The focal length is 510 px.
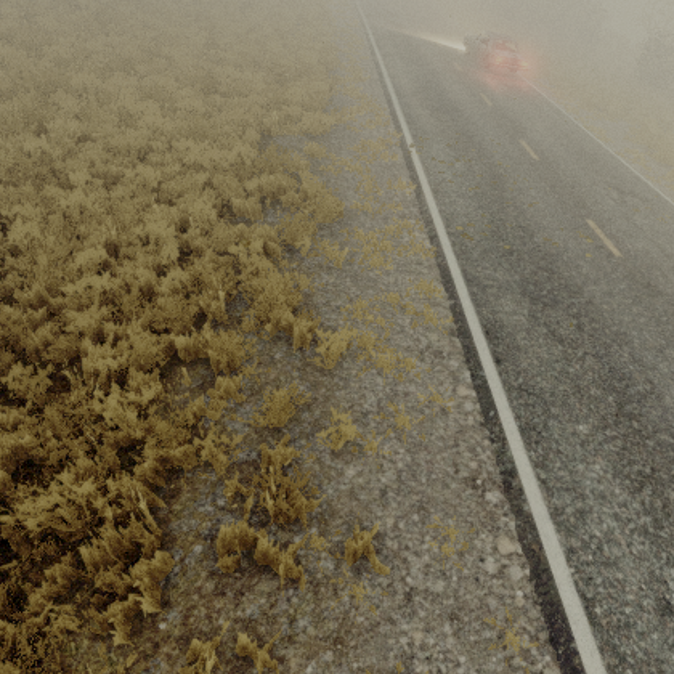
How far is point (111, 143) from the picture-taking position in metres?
10.2

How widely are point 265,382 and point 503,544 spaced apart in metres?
3.14

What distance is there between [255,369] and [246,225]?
11.7ft

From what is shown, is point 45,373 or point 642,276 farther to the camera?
point 642,276

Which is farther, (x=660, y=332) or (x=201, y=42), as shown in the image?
(x=201, y=42)

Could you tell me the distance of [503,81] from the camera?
2066 centimetres

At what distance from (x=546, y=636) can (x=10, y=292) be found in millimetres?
7323

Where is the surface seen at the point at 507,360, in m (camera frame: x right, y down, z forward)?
(2.38, 0.30, 6.93)

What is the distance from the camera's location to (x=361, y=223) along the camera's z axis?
31.6ft

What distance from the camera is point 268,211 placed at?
9.56 meters

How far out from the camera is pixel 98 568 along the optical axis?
4676mm

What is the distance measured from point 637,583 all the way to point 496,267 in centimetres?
528

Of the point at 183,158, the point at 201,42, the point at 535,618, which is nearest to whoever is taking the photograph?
the point at 535,618

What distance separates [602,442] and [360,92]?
14.4m

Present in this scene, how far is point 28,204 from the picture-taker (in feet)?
26.0

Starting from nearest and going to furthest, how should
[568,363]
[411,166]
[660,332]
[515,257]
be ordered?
[568,363] < [660,332] < [515,257] < [411,166]

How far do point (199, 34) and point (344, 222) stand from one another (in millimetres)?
12873

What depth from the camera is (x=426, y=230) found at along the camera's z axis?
9696 millimetres

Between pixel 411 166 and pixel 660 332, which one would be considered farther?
pixel 411 166

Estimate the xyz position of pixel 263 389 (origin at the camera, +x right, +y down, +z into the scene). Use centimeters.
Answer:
(-82, 57, 632)

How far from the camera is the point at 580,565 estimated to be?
4888 millimetres

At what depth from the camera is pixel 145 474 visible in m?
5.20

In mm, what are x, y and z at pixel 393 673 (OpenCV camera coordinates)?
(480, 2572, 4320)
